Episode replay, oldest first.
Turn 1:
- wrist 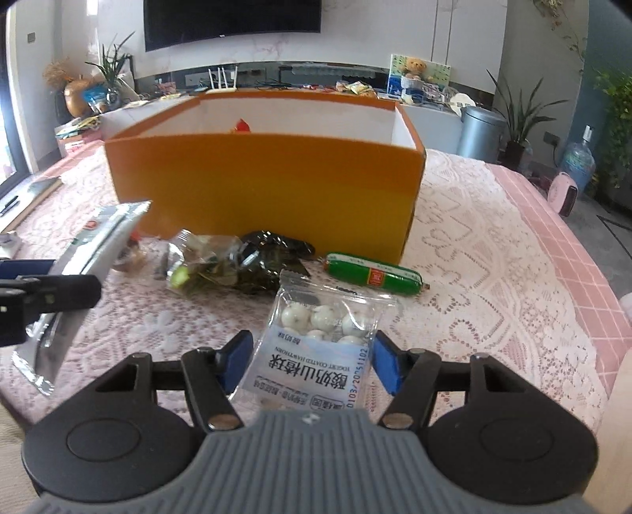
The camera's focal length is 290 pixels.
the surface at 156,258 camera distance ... 10.3 inches.
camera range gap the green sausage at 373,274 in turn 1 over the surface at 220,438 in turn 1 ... 7.3 inches.
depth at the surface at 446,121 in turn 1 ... 55.6 inches.
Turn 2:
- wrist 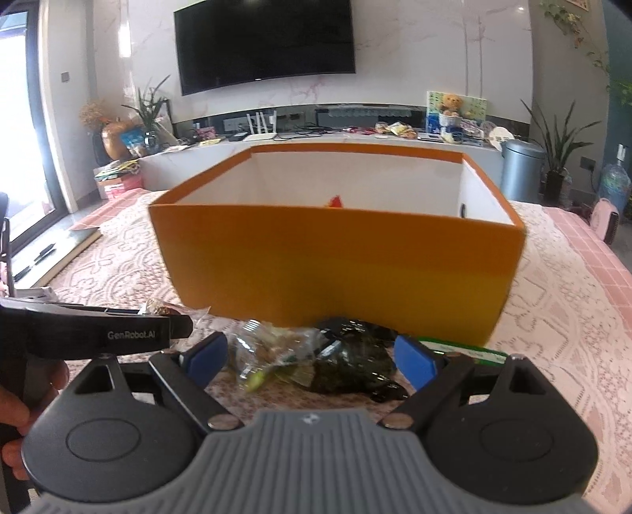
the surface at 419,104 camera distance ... 59.9 inches.
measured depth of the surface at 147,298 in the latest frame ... 11.9 inches.
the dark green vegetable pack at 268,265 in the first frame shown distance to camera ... 9.0 inches.
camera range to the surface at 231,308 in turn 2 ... 10.2 inches.
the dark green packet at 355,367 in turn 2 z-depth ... 7.6 inches.
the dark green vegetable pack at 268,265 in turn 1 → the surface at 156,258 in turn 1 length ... 4.9 inches.
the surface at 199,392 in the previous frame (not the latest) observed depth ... 2.6 inches.
